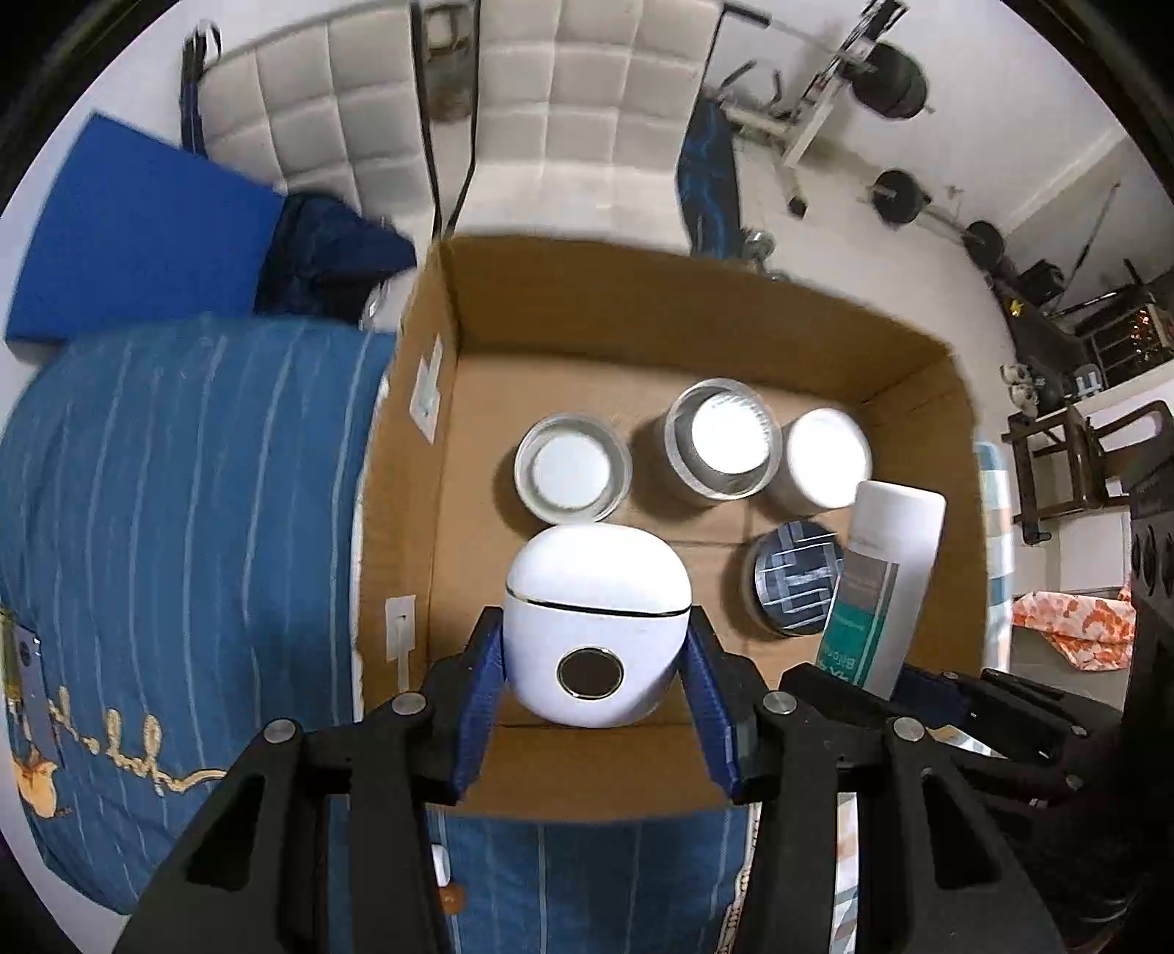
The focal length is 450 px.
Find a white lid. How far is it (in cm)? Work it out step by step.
Position in the image: (573, 473)
Opposite edges: (513, 469), (632, 469)
Span in pixels = 632 - 513 = 119 px
Physical span ≈ 7.0 cm
Distance from the camera = focal length * physical span / span in pixels = 450 * 7.0 / 119 = 26.5 cm
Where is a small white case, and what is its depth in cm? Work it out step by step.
Position in the image: (599, 624)
Opposite edges: (503, 612), (684, 638)
Span in pixels = sqrt((684 - 503)^2 + (638 - 612)^2) = 183 px
Physical span ≈ 4.2 cm
Distance from the camera = focal length * physical span / span in pixels = 450 * 4.2 / 183 = 10.3 cm
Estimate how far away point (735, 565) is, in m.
0.302
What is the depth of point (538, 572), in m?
0.101
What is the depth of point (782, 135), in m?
1.308
